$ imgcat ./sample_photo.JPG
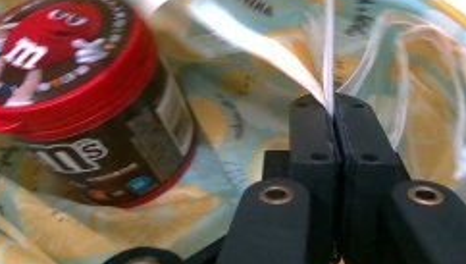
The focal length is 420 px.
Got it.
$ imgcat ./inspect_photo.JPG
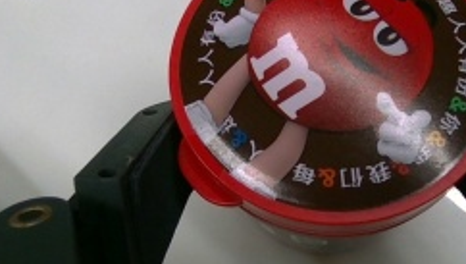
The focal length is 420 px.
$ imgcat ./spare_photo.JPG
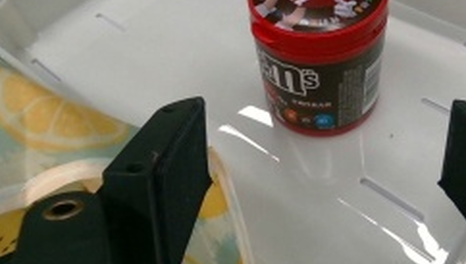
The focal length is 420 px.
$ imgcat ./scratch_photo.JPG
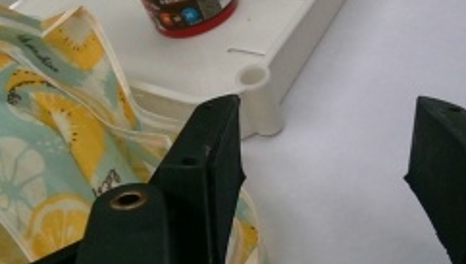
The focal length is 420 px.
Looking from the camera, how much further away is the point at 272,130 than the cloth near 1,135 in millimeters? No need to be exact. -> about 34 mm
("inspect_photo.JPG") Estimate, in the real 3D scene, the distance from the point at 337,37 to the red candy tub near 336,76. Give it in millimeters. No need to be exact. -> about 8 mm
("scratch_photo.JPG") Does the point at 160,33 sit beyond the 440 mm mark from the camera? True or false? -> false
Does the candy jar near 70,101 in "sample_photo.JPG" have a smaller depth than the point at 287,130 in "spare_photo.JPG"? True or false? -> true
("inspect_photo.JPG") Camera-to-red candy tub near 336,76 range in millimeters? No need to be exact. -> about 72 mm
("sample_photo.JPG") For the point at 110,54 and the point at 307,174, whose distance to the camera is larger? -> the point at 110,54
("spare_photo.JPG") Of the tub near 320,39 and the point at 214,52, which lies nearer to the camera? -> the tub near 320,39
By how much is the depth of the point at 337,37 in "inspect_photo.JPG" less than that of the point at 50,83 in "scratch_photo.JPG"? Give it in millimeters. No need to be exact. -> 126 mm
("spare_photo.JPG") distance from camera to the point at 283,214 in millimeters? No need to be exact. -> about 206 mm
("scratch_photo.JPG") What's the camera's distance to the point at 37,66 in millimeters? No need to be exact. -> about 212 mm
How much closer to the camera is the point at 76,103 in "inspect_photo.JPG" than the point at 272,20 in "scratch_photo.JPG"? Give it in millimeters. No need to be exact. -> 108 mm
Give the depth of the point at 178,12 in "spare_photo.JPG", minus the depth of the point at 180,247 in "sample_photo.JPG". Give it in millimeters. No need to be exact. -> 134 mm
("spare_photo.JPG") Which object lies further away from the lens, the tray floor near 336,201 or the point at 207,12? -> the point at 207,12
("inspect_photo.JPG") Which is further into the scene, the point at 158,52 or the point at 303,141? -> the point at 158,52
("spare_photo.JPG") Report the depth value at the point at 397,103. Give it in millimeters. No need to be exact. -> about 228 mm
